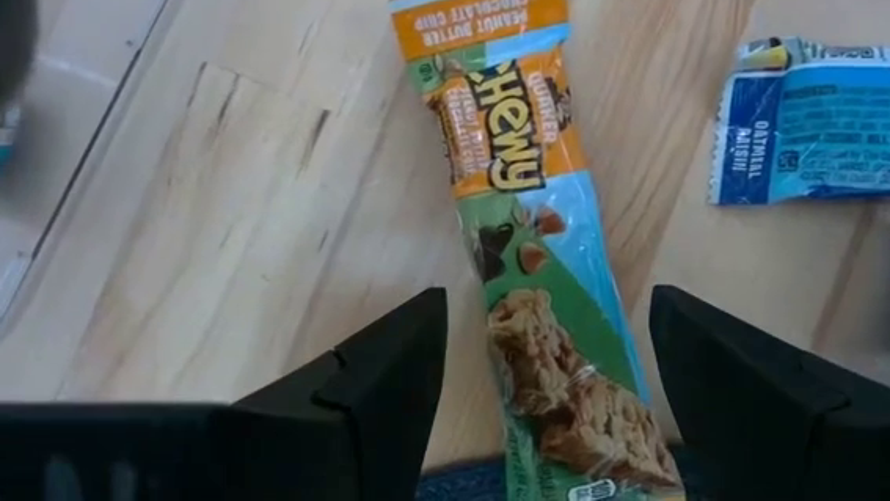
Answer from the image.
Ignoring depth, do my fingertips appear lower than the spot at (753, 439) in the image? no
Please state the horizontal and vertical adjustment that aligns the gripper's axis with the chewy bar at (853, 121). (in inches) right by 2.7 inches, then up by 1.5 inches
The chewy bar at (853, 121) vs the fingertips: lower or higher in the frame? higher
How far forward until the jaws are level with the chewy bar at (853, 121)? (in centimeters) 2.1 centimeters
